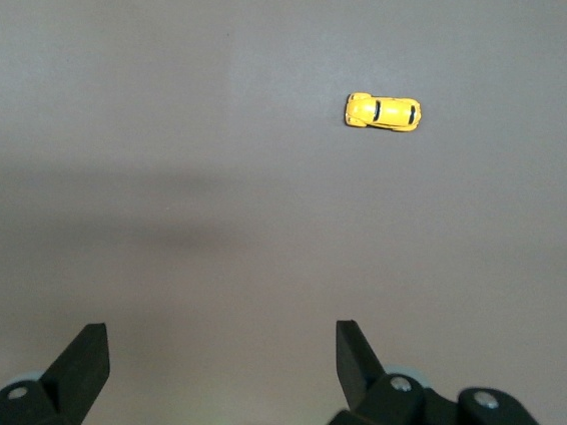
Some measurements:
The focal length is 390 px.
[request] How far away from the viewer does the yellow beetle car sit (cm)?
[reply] 52.2 cm
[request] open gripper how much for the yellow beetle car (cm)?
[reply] 4.0 cm
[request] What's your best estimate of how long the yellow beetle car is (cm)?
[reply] 9.9 cm
